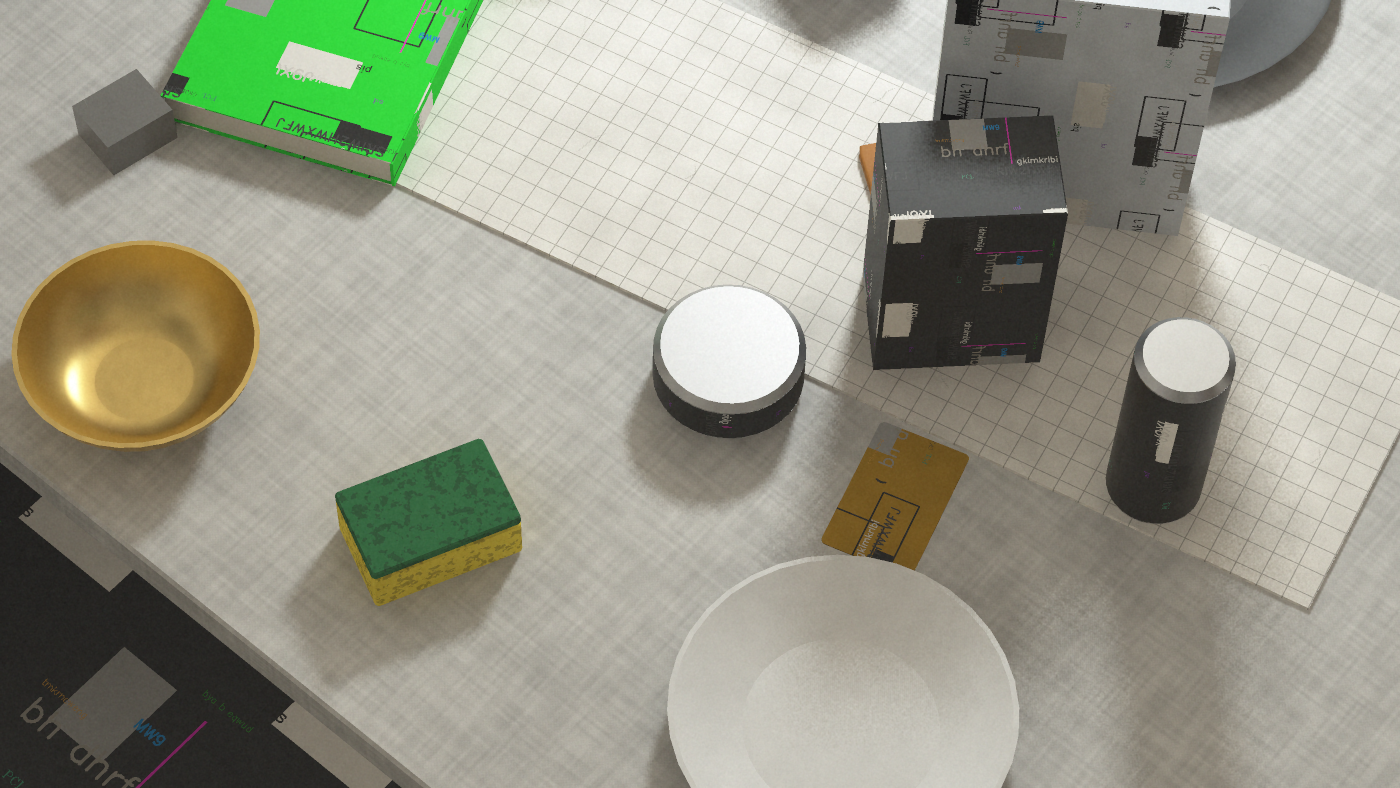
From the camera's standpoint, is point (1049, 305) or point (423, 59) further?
point (423, 59)

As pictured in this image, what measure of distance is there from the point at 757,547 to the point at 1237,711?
0.273m

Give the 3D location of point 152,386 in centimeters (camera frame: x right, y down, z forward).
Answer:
(-30.6, -0.4, 192.9)

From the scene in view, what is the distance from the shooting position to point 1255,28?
206.9cm

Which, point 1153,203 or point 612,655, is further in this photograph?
point 1153,203

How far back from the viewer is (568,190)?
2.007m

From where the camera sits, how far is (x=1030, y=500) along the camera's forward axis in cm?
190.4

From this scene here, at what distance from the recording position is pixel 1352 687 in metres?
1.847

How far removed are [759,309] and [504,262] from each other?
0.523 ft

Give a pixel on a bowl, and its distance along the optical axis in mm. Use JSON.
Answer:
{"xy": [136, 345], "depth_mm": 1943}

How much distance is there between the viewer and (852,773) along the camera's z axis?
1810mm

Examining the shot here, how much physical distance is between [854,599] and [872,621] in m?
0.015

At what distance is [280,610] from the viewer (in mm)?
1860

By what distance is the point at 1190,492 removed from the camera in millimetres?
1870

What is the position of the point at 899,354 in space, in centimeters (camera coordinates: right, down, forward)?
(11.2, -2.2, 193.2)

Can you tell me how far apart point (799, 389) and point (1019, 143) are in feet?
0.621

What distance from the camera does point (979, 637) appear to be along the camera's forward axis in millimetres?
1833

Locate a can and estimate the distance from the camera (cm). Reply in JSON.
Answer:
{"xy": [729, 361], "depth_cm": 190.5}
